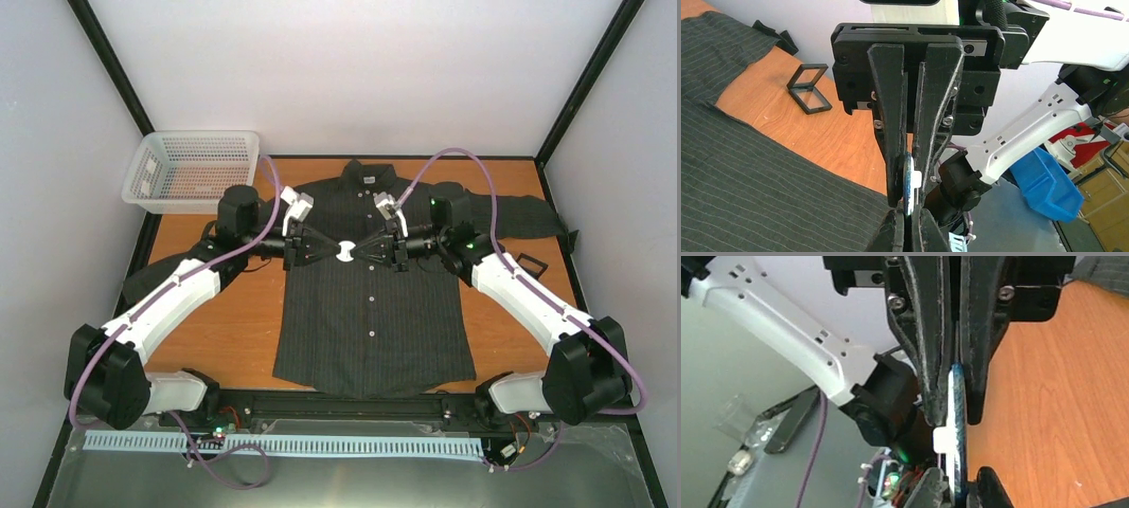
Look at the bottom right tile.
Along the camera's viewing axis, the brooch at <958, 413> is four inches out.
